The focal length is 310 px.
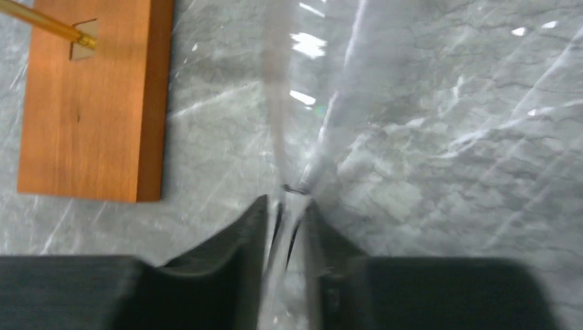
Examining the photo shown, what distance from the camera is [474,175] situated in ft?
0.44

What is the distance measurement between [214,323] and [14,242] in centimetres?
29.4

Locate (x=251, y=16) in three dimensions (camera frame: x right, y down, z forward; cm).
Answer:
(-2.4, -8.7, 18.4)

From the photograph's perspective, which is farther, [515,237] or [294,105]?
[294,105]

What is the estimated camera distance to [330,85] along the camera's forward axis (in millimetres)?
162

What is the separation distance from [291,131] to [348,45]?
53 mm

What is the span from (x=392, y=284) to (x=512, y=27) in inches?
5.87

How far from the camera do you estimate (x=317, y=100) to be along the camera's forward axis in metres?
0.16

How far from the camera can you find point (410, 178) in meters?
0.14

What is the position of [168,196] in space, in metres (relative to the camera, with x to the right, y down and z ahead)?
(-0.078, 0.020, 0.199)

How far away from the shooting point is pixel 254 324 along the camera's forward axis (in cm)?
11.1

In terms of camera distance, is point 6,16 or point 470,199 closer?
point 470,199

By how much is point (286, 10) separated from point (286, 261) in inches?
5.42

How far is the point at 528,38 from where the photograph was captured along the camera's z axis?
12.9 centimetres

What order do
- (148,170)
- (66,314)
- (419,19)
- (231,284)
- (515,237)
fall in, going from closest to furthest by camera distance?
(66,314) → (231,284) → (515,237) → (419,19) → (148,170)

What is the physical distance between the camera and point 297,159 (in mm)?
166

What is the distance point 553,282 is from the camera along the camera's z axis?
12.0 centimetres
